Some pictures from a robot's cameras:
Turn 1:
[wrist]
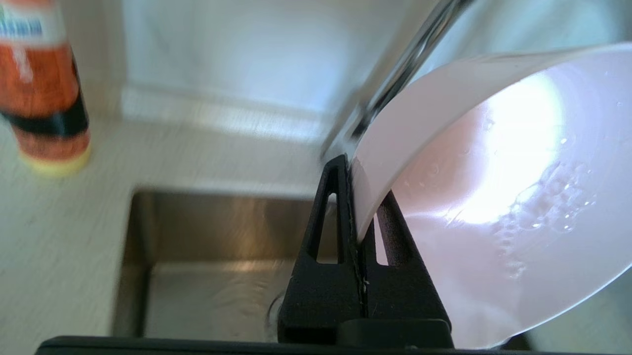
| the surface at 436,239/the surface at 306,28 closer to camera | The surface at 436,239. |
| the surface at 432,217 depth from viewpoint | 7.0 in. |
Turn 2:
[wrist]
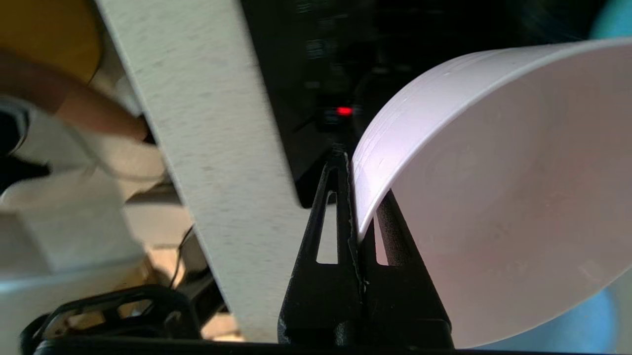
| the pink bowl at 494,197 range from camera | 7.3 in. |
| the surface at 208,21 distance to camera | 9.5 in. |
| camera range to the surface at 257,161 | 10.9 in. |
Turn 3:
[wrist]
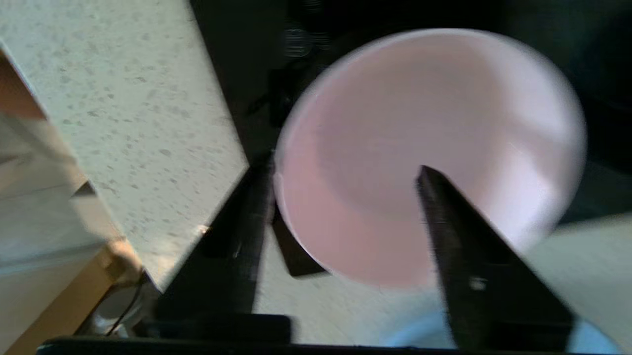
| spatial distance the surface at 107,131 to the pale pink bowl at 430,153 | 7.6 in. |
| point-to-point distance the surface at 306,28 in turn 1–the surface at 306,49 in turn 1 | 1.2 in. |
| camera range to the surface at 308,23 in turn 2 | 9.2 in. |
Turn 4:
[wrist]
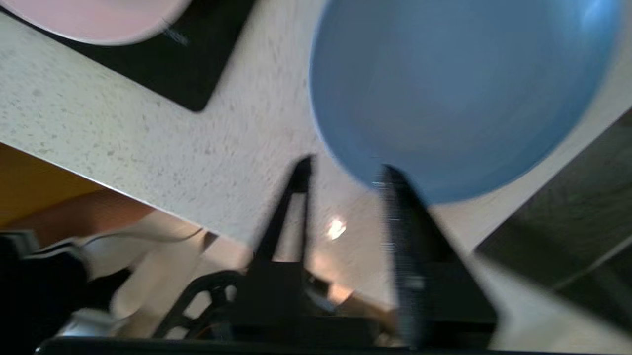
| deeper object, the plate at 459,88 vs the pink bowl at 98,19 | The plate. |
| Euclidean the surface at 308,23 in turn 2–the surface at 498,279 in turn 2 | 8.3 in. |
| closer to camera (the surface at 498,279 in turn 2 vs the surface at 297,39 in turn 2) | The surface at 498,279 in turn 2. |
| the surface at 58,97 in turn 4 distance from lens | 9.5 in. |
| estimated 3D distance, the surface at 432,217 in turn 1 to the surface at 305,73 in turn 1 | 13.9 in. |
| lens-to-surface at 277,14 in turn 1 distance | 15.4 in. |
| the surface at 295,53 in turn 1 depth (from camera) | 17.3 in. |
